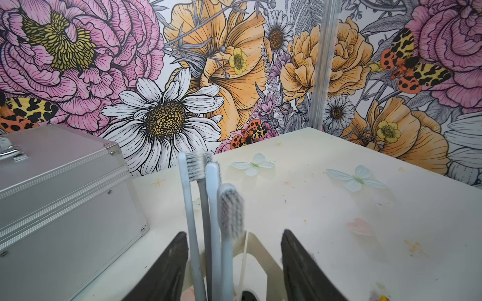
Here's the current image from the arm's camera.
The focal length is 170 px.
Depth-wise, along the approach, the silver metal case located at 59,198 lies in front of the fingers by 8.1 cm.
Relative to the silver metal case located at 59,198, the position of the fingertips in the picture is lower.
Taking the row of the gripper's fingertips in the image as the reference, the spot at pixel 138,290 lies below it.
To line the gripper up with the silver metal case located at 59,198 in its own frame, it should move 19.7 cm left and 4.7 cm down.
